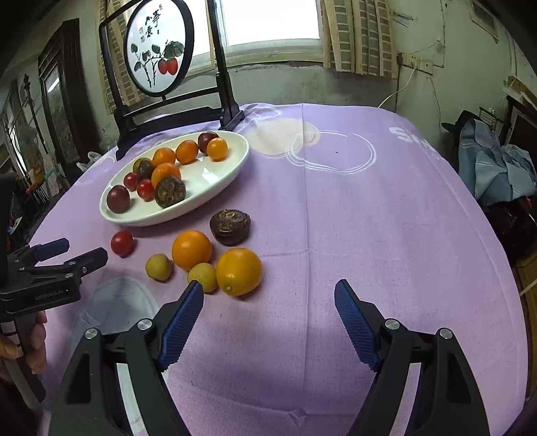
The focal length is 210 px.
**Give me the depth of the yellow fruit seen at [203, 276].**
0.161 m

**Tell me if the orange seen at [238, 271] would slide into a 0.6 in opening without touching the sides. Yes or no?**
No

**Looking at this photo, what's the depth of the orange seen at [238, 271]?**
0.149 m

